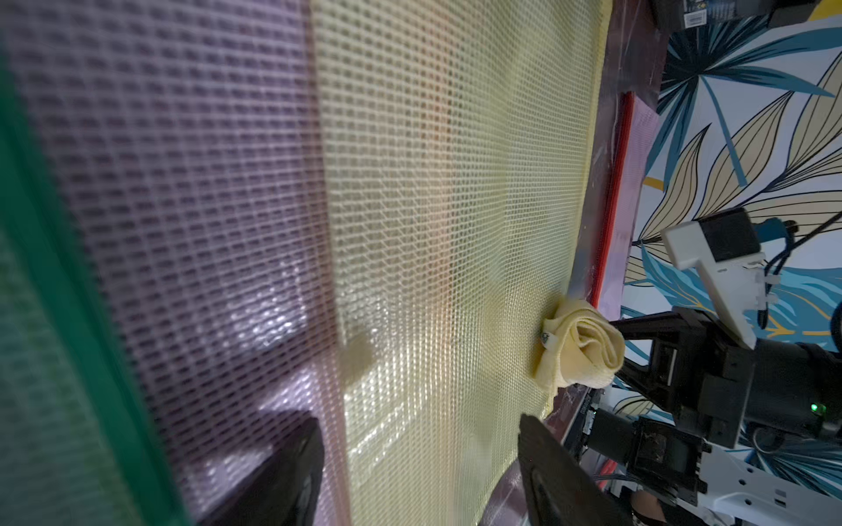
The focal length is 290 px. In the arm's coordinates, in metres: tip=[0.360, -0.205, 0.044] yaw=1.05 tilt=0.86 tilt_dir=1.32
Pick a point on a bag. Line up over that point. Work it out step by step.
Bag: at (455, 228)
Going straight down, the gripper lands at: (369, 391)
Offset right in the picture ~ 0.047 m
Offset up in the picture ~ 0.053 m
Picture right, in the arm's axes = (cos(yaw), sin(yaw)) = (cos(1.05), sin(1.05)) = (0.498, 0.867)
Picture up, in the arm's axes = (-sin(yaw), cos(yaw)) = (-0.867, 0.498)
Move = offset right * picture right + offset up * picture up = 0.047 * (0.498, 0.867) + 0.053 * (-0.867, 0.498) = (-0.023, 0.067) m
New position = tip + move = (0.360, -0.205) + (-0.023, 0.067) = (0.337, -0.138) m
Distance to move = sqrt((-0.023)**2 + 0.067**2) = 0.071 m
Already lined up (within 0.02 m)? 0.071 >= 0.02, so no
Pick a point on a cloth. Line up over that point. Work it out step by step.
Cloth: at (579, 351)
Going straight down, the gripper lands at: (369, 391)
Offset right in the picture ~ 0.179 m
Offset up in the picture ~ -0.052 m (as if seen from straight overhead; perspective puts the point's pixel above the landing spot)
Picture right, in the arm's axes = (cos(yaw), sin(yaw)) = (cos(1.05), sin(1.05)) = (0.498, 0.867)
Picture up, in the arm's axes = (-sin(yaw), cos(yaw)) = (-0.867, 0.498)
Move = offset right * picture right + offset up * picture up = 0.179 * (0.498, 0.867) + (-0.052) * (-0.867, 0.498) = (0.134, 0.129) m
New position = tip + move = (0.360, -0.205) + (0.134, 0.129) = (0.494, -0.076) m
Distance to move = sqrt(0.134**2 + 0.129**2) = 0.186 m
Already lined up (within 0.02 m)? 0.186 >= 0.02, so no
